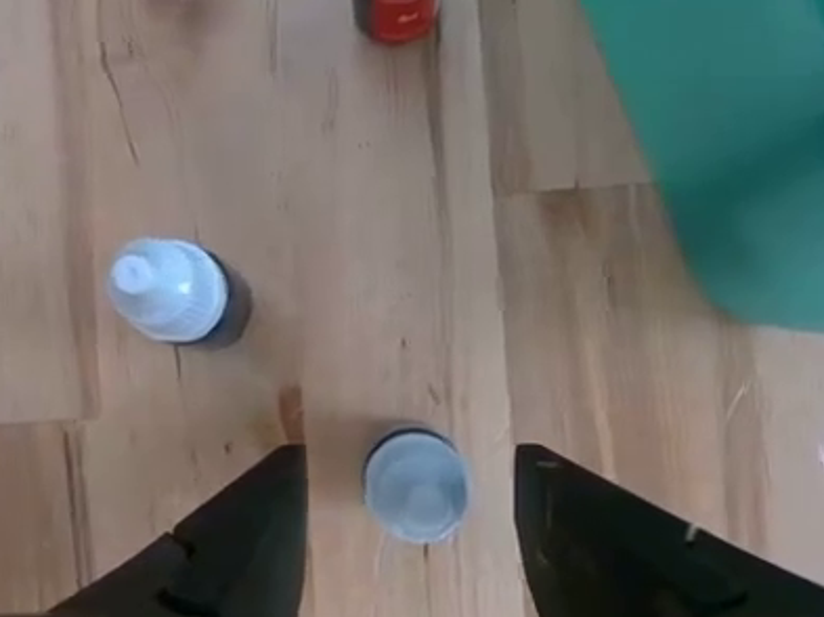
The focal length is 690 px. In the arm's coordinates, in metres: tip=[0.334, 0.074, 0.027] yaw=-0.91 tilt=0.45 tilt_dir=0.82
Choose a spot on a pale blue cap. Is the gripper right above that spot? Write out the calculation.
Pale blue cap: pixel (416, 487)
Where the gripper would land: (420, 472)
Error right in the image ≈ 0.000 m
Error up in the image ≈ -0.002 m
Image right, in the arm's axes = (cos(yaw), sin(yaw)) = (cos(-0.91), sin(-0.91)) = (0.614, -0.790)
Image up, in the arm's axes = (-sin(yaw), cos(yaw)) = (0.790, 0.614)
Move = error right × image right + error up × image up = 0.000 × (0.614, -0.790) + (-0.002) × (0.790, 0.614) = (-0.002, -0.001) m
Goal = tip + move = (0.334, 0.074) + (-0.002, -0.001) = (0.332, 0.073) m
Distance to move = √((-0.002)² + (-0.001)²) = 0.002 m
Lined up (within 0.02 m)? 0.002 < 0.02, so yes
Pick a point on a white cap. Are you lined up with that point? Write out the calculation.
White cap: pixel (175, 294)
Where the gripper would land: (420, 472)
Error right in the image ≈ -0.038 m
Error up in the image ≈ 0.027 m
Image right, in the arm's axes = (cos(yaw), sin(yaw)) = (cos(-0.91), sin(-0.91)) = (0.614, -0.790)
Image up, in the arm's axes = (-sin(yaw), cos(yaw)) = (0.790, 0.614)
Move = error right × image right + error up × image up = -0.038 × (0.614, -0.790) + 0.027 × (0.790, 0.614) = (-0.002, 0.047) m
Goal = tip + move = (0.334, 0.074) + (-0.002, 0.047) = (0.332, 0.121) m
Distance to move = √((-0.002)² + 0.047²) = 0.047 m
Lined up (within 0.02 m)? 0.047 ≥ 0.02, so no
